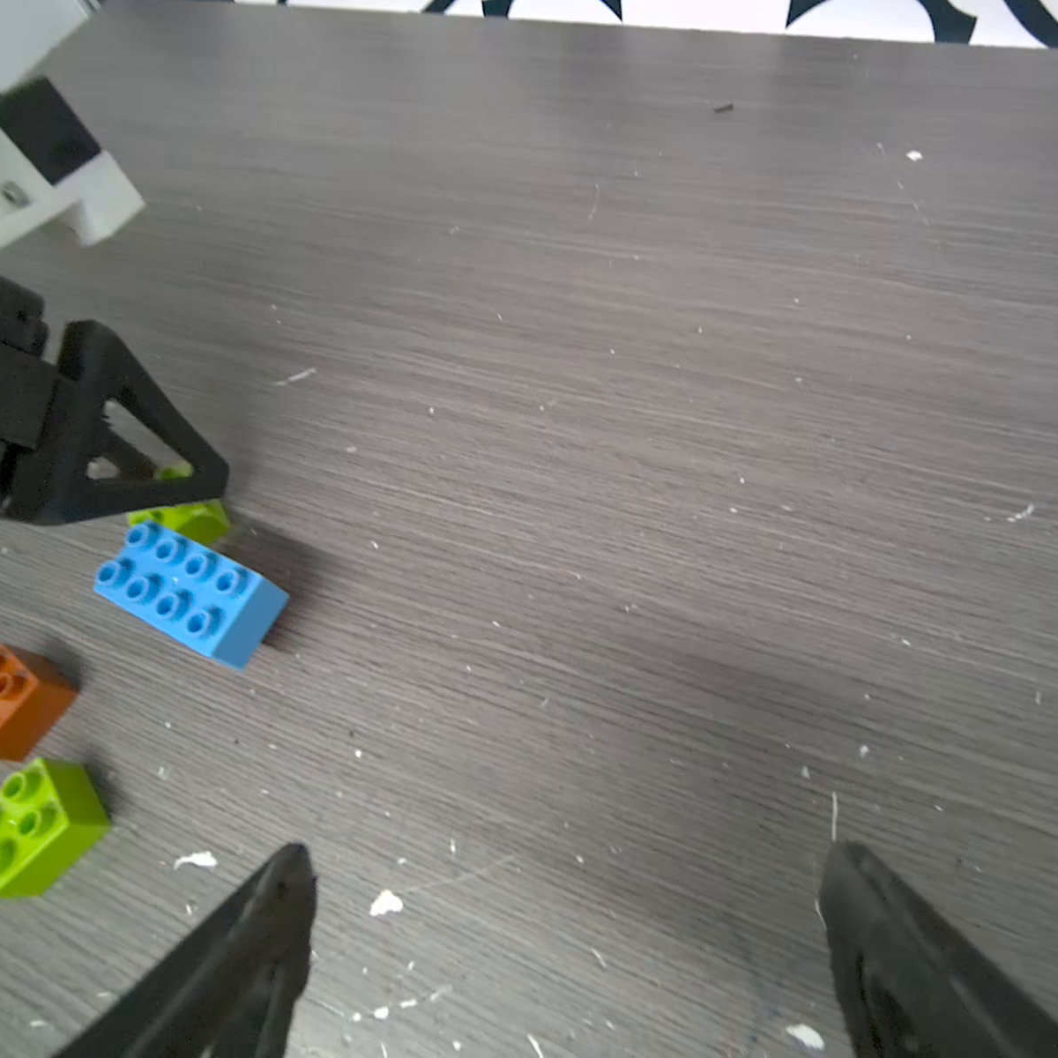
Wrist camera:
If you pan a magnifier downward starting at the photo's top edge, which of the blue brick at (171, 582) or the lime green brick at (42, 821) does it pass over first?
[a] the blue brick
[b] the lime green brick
a
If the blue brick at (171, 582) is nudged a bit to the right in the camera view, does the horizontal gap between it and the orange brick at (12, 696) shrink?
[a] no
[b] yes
a
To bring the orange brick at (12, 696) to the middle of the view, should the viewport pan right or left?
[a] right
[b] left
b
